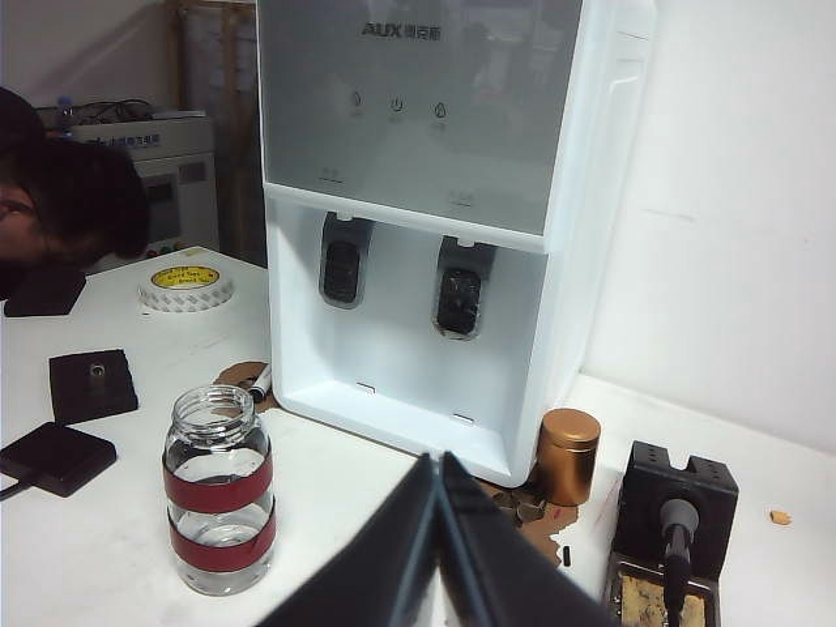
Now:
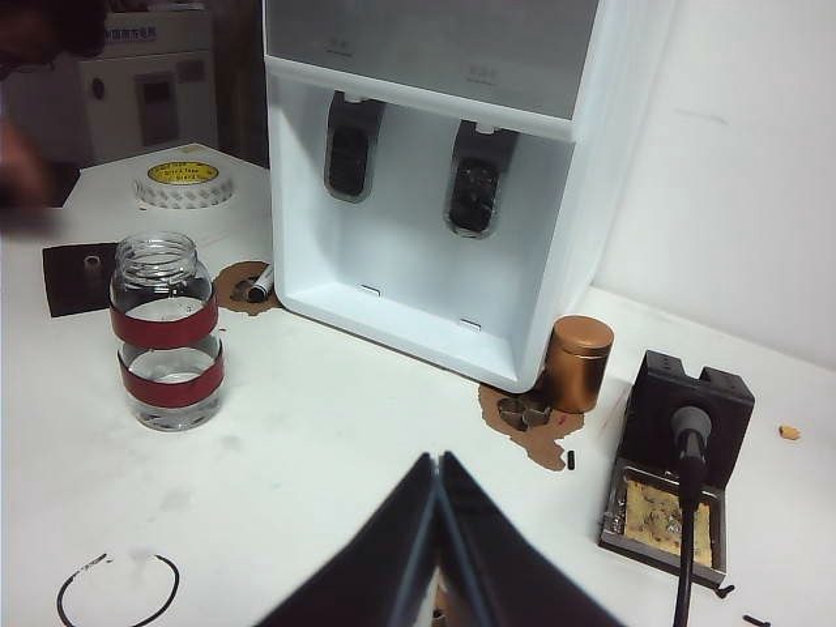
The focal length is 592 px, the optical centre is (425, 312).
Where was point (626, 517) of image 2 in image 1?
[622, 615]
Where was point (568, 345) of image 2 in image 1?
[558, 439]
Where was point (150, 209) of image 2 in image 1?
[153, 314]
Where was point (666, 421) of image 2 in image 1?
[655, 514]
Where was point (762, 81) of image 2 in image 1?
[721, 183]
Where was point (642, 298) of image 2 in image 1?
[629, 384]
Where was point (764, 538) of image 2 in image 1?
out of view
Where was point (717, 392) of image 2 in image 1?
[703, 483]
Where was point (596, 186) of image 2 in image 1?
[572, 287]
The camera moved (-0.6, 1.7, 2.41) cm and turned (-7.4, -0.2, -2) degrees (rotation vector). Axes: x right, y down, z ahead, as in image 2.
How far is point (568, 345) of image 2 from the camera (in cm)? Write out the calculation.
In image 1: (558, 439)
Lens distortion: small
With the camera's turn undone = (558, 439) rotated by (7.4, 0.2, 2) degrees = (554, 365)
Shift in y = 365 - 345 = 20 px
Pixels from centre = 365 - 312 = 53 px
Depth = (focal length × move down - pixels from centre × move ahead) / shift = (592 × 1.7 - 53 × 2.41) / 20 = (1006.4 - 127.73) / 20 = 878.67 / 20 = 43.9 cm
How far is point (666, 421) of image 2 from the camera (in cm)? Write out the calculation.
In image 1: (655, 514)
Lens distortion: small
With the camera's turn undone = (655, 514) rotated by (7.4, 0.2, 2) degrees = (644, 440)
Shift in x = 644 - 666 = -22 px
Pixels from centre = 644 - 425 = 219 px
Depth = (focal length × move right - pixels from centre × move ahead) / shift = (592 × (-0.6) - 219 × 2.41) / (-22) = (-355.2 - 527.79) / (-22) = -882.99 / (-22) = 40.1 cm
